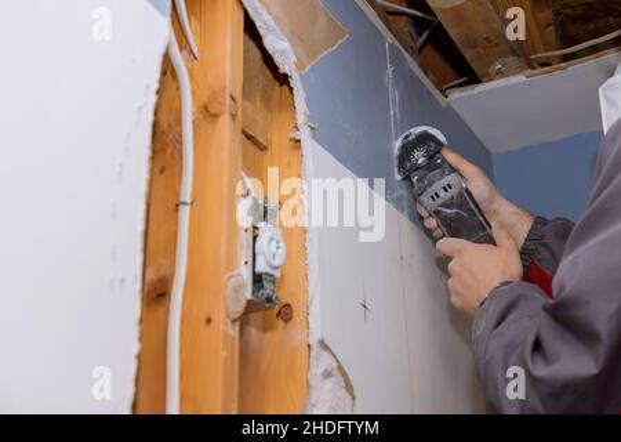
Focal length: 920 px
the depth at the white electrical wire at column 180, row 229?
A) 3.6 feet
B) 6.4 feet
A
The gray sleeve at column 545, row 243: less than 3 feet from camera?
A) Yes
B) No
B
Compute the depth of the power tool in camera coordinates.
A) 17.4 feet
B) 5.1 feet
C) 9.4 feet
B
